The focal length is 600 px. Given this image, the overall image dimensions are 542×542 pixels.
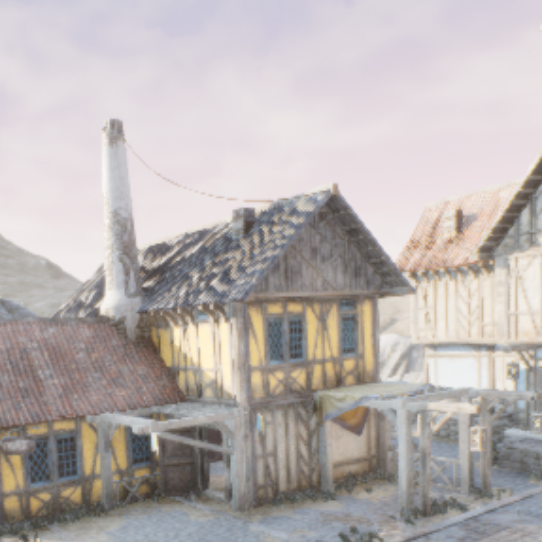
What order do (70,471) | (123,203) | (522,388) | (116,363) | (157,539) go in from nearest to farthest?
(157,539)
(70,471)
(116,363)
(123,203)
(522,388)

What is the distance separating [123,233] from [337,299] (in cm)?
719

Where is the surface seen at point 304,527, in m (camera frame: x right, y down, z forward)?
(0.88, 6.49, 14.77)

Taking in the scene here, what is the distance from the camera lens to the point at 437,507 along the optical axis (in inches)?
625

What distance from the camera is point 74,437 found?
16179 mm

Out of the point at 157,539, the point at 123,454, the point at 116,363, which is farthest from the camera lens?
the point at 116,363

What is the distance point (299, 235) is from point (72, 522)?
10.4 m

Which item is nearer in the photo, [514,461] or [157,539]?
[157,539]

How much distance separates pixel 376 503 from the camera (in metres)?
16.9

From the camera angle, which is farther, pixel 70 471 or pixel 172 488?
pixel 172 488

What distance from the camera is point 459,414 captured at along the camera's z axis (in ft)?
59.5

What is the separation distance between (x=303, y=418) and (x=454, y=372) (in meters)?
10.6

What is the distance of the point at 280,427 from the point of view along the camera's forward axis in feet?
57.3

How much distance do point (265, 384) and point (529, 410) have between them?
33.5ft

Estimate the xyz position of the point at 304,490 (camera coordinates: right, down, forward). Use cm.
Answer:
(101, 653, 1759)

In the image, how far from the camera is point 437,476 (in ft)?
64.9

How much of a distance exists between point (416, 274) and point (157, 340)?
12449 millimetres

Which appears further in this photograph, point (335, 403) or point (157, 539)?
point (335, 403)

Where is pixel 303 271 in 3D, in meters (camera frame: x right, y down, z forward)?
(0.80, 0.14, 18.27)

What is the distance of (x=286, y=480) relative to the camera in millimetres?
17403

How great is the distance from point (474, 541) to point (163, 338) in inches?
419

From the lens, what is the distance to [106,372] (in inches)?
704

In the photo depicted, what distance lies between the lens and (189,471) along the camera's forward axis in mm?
17883
